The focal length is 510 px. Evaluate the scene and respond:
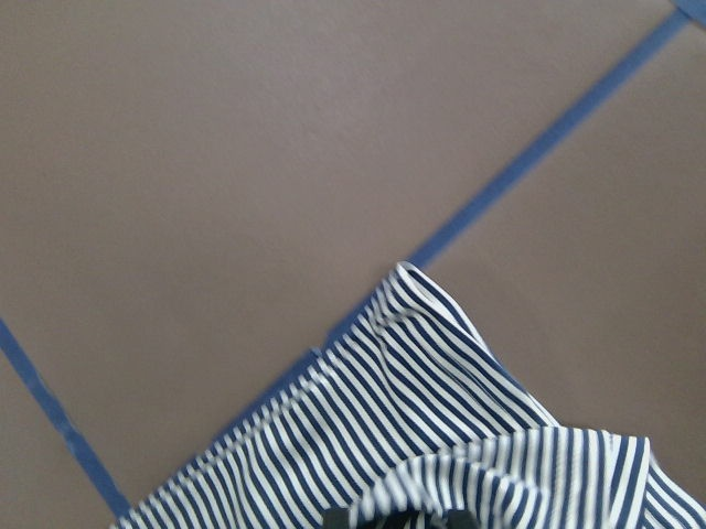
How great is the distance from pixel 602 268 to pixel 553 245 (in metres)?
0.025

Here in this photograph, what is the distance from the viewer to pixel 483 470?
0.217 m

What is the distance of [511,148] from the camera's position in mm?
264

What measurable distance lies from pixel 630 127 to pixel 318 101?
163mm

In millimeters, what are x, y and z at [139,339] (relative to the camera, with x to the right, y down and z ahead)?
(-114, 41, 270)

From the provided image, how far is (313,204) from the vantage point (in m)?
0.272

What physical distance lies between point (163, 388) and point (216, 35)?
203mm

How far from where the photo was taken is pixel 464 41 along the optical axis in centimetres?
27.8

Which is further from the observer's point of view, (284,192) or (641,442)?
(284,192)

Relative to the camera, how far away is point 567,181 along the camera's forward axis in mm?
257

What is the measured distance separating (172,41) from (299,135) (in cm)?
10.2

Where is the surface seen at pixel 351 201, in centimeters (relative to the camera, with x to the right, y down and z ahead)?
(-0.2, -3.3, 27.0)

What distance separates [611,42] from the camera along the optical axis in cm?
26.7

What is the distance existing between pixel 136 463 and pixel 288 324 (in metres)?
0.104

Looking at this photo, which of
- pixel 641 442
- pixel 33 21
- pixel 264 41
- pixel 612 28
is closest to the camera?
pixel 641 442

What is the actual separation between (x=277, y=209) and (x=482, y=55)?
139 millimetres

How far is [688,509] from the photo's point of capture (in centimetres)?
22.3

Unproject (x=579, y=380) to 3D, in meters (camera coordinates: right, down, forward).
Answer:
(0.106, 0.055, 0.239)

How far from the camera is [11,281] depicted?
287 mm

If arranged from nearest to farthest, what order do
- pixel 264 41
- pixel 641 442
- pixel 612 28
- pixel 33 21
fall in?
1. pixel 641 442
2. pixel 612 28
3. pixel 264 41
4. pixel 33 21

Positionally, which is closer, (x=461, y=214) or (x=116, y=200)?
(x=461, y=214)

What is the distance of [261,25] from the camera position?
0.297m

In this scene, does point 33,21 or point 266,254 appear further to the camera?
point 33,21
